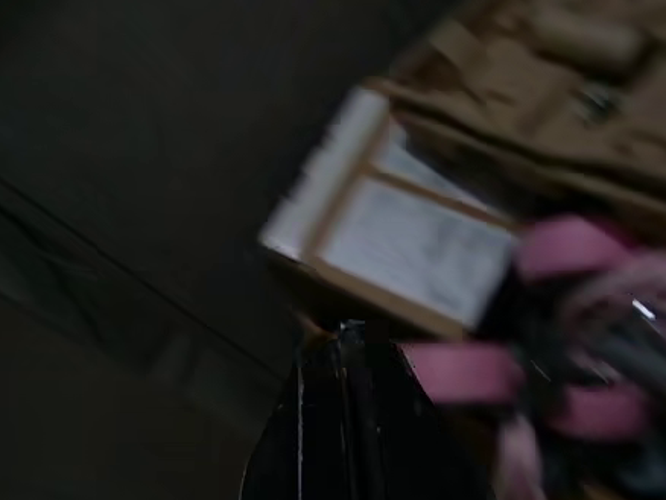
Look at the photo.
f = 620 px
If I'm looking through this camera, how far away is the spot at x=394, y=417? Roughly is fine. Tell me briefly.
The depth is 8cm.
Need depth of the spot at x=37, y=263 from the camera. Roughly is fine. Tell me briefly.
Looks like 77cm.
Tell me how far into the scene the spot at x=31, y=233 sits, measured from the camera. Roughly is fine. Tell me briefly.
The spot at x=31, y=233 sits about 75cm away.
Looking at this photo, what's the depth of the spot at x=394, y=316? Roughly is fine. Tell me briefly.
Maybe 70cm.
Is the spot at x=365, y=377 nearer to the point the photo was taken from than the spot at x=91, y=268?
yes
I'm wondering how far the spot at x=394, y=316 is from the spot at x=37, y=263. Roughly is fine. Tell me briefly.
About 46cm apart.
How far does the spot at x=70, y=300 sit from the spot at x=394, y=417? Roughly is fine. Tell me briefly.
About 82cm, straight-line.
